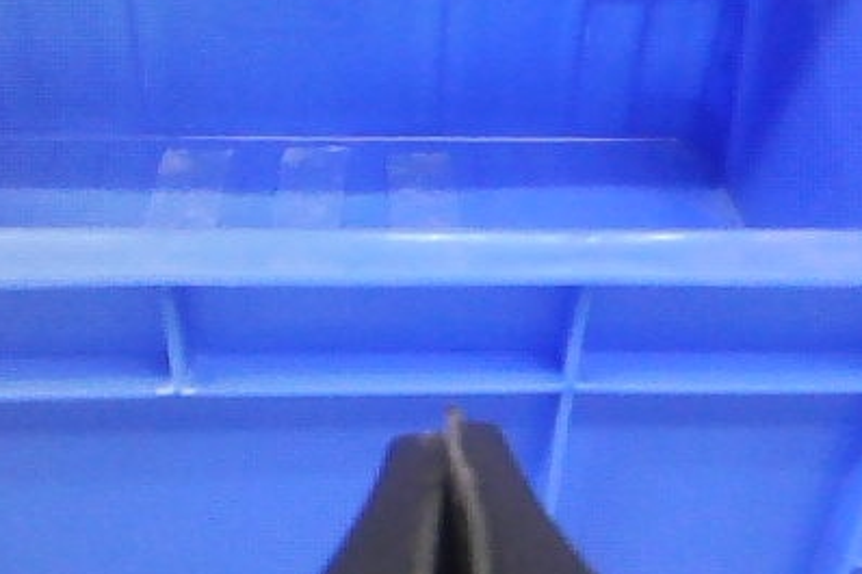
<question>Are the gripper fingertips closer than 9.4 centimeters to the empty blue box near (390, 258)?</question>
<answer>Yep.</answer>
